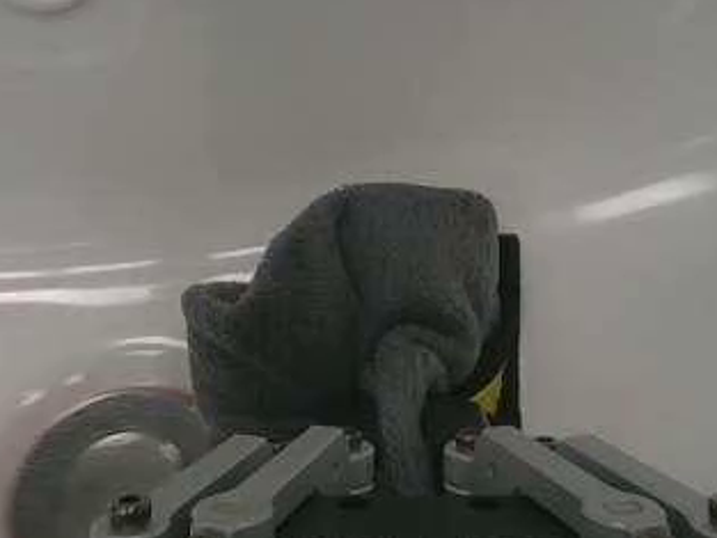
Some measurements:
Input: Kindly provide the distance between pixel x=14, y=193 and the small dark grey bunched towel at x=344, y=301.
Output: 13.0 cm.
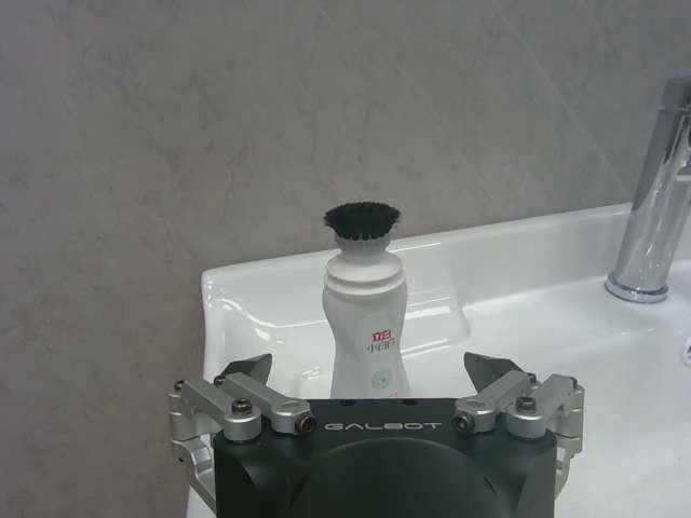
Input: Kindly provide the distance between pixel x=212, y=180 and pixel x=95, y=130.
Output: 9.0 cm.
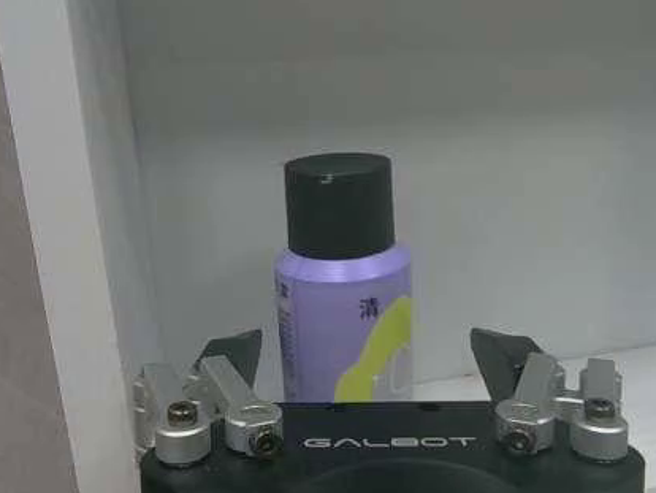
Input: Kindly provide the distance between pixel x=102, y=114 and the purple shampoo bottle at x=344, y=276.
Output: 8.7 cm.
